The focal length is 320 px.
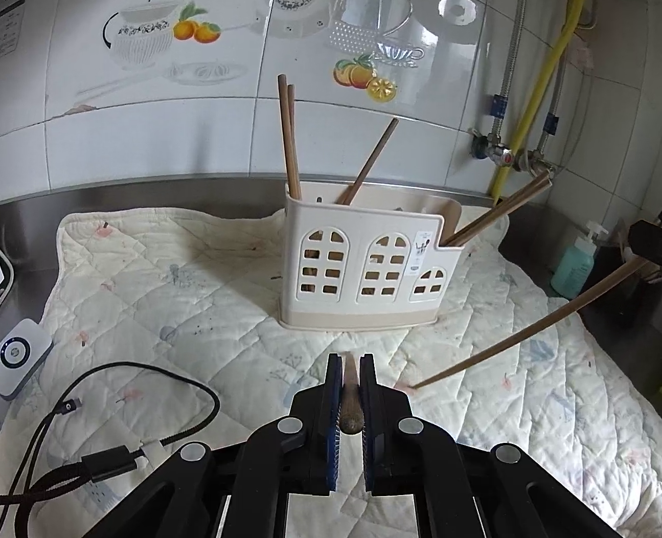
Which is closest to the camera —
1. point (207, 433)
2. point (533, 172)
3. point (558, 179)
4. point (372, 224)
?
point (207, 433)

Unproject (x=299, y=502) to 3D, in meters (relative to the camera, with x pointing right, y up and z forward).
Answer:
(-0.025, -0.162, 0.175)

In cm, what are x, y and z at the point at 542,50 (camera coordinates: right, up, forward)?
(40.1, 44.0, 39.9)

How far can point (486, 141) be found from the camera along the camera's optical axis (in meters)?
0.471

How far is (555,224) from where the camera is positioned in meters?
0.578

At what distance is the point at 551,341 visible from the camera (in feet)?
1.171

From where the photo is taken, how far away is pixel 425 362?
1.016 ft

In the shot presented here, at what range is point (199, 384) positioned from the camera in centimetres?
24.9

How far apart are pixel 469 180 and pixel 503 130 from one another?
0.407 ft

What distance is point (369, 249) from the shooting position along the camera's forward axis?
29.2 cm

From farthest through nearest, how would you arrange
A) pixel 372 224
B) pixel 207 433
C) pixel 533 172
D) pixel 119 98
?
pixel 533 172 → pixel 119 98 → pixel 372 224 → pixel 207 433

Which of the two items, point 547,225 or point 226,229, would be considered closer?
point 226,229

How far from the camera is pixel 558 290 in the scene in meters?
0.504

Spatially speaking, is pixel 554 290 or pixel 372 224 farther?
pixel 554 290

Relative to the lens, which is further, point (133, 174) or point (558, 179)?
point (558, 179)

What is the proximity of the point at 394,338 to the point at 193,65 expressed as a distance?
423 mm

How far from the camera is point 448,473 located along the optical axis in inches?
2.22

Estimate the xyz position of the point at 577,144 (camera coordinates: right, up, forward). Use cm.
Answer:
(54.6, 29.1, 50.7)

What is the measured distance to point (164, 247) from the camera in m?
0.395

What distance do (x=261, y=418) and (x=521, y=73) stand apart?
2.173ft

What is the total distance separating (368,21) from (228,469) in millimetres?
487

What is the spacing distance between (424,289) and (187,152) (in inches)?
13.91

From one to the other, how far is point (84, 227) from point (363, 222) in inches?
14.98
